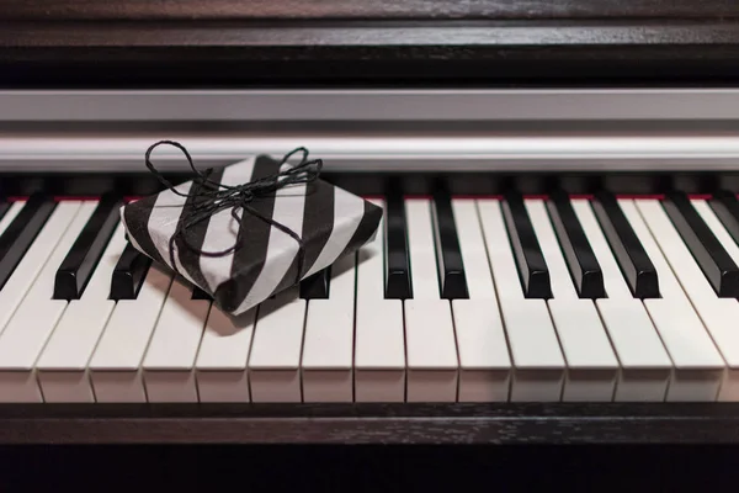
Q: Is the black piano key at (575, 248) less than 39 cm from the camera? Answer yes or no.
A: No
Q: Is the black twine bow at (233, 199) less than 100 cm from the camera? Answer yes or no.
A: Yes
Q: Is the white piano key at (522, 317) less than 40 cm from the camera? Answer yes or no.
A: No
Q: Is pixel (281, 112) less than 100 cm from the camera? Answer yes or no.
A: Yes
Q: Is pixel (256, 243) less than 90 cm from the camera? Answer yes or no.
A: Yes
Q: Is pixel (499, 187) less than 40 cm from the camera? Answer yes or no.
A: No
